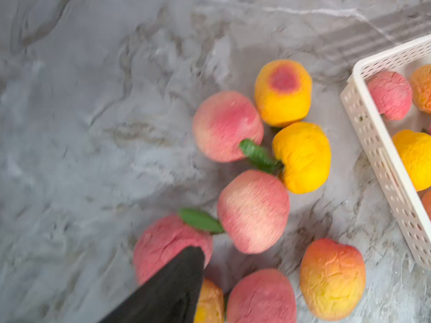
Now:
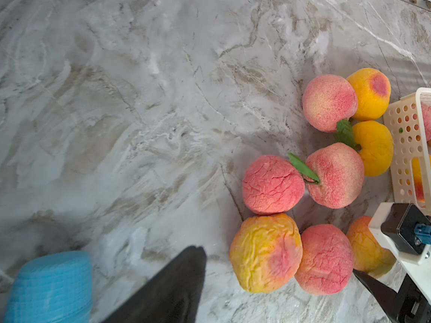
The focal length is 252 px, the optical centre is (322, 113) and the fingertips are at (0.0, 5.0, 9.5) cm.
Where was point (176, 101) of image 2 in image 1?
[49, 195]
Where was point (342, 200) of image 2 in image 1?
[252, 247]
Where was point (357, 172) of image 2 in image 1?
[261, 207]
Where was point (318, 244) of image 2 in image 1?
[236, 308]
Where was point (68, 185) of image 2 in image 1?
out of view
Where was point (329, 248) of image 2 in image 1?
[247, 312]
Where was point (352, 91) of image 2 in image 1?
[242, 105]
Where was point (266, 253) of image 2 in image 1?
out of view
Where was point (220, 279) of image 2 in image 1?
out of view
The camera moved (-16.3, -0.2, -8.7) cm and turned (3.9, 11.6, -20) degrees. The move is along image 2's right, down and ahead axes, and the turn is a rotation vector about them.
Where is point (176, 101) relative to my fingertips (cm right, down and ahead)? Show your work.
In image 1: (49, 195)
Lens distortion: small
Corrected for the turn = (49, 195) rotated by (-3.9, -11.6, 20) degrees = (-123, 100)
Disparity in x = -123 - 176 = -299 px
Pixels from centre = -123 - 322 = -445 px
Depth = (focal length * move right - pixels from centre * move ahead) / disparity = (252 * (-16.3) - (-445) * (-8.7)) / (-299) = (-4107.6 - 3871.5) / (-299) = -7979.1 / (-299) = 26.7 cm
Right of the camera = (x - centre x) * depth / focal length = (176 - 322) * 26.7 / 252 = -15.5 cm
Down from the camera = (y - centre y) * depth / focal length = (101 - 113) * 26.7 / 252 = -1.3 cm
Offset = (right, down, depth) - fingertips = (-15.5, -1.3, 26.7) - (0.0, 5.0, 9.5) = (-15.5, -6.3, 17.2) cm
Is that point where the fingertips would close? no
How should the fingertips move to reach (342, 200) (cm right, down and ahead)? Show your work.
In image 1: (252, 247)
Lens distortion: small
Corrected for the turn = (252, 247) rotated by (-3.9, -11.6, 20) degrees = (137, 238)
Disparity in x = 137 - 342 = -205 px
Pixels from centre = 137 - 322 = -185 px
Depth = (focal length * move right - pixels from centre * move ahead) / disparity = (252 * (-16.3) - (-185) * (-8.7)) / (-205) = (-4107.6 - 1609.5) / (-205) = -5717.1 / (-205) = 27.9 cm
Right of the camera: about 2.3 cm
Down from the camera: about 9.0 cm
Offset = (right, down, depth) - fingertips = (2.3, 9.0, 27.9) - (0.0, 5.0, 9.5) = (2.3, 4.0, 18.4) cm
Is that point where the fingertips would close? no
